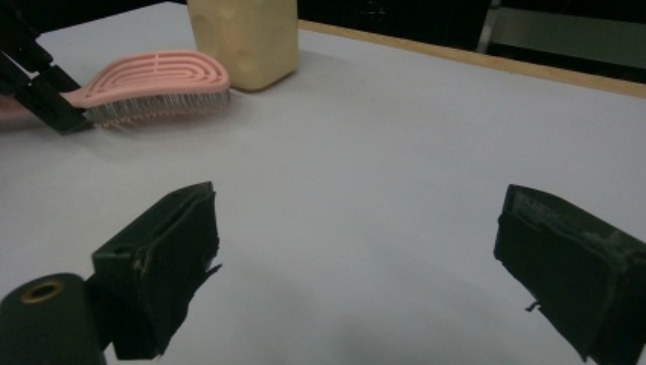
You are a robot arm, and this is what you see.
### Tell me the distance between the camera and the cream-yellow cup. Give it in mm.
289

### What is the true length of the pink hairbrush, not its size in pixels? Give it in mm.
129

